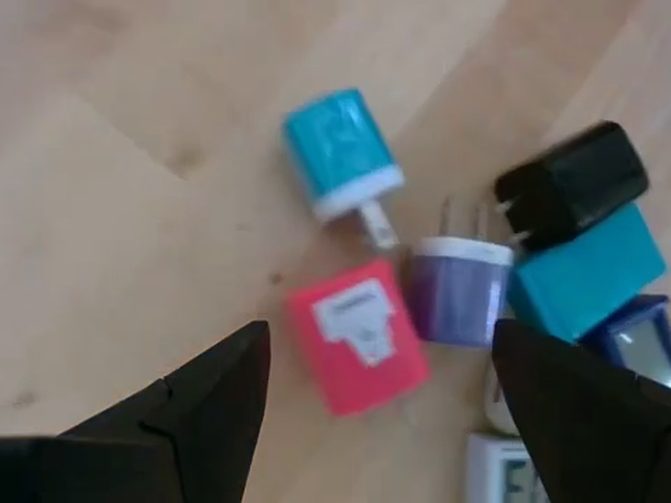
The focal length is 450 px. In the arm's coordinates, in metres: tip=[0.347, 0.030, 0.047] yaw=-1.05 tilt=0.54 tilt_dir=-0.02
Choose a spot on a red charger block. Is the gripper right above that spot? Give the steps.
Red charger block: at (361, 348)
Where the gripper would land: (353, 330)
Gap right in the picture: about 0.003 m
Gap up in the picture: about -0.005 m
Picture right, in the arm's axes = (cos(yaw), sin(yaw)) = (cos(-1.05), sin(-1.05)) = (0.498, -0.867)
Picture up, in the arm's axes = (-sin(yaw), cos(yaw)) = (0.867, 0.498)
Move = gap right * picture right + gap up * picture up = 0.003 * (0.498, -0.867) + (-0.005) * (0.867, 0.498) = (-0.003, -0.005) m
New position = tip + move = (0.347, 0.030) + (-0.003, -0.005) = (0.344, 0.025) m
Distance to move = sqrt((-0.003)^2 + (-0.005)^2) = 0.006 m
Lined up (within 0.02 m)? 0.006 < 0.02, so yes
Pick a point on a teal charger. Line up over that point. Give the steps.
Teal charger: at (576, 280)
Where the gripper would land: (353, 330)
Gap right in the picture: about 0.094 m
Gap up in the picture: about 0.017 m
Picture right, in the arm's axes = (cos(yaw), sin(yaw)) = (cos(-1.05), sin(-1.05)) = (0.498, -0.867)
Picture up, in the arm's axes = (-sin(yaw), cos(yaw)) = (0.867, 0.498)
Move = gap right * picture right + gap up * picture up = 0.094 * (0.498, -0.867) + 0.017 * (0.867, 0.498) = (0.062, -0.073) m
New position = tip + move = (0.347, 0.030) + (0.062, -0.073) = (0.409, -0.043) m
Distance to move = sqrt(0.062^2 + (-0.073)^2) = 0.096 m
Already lined up (within 0.02 m)? 0.096 >= 0.02, so no
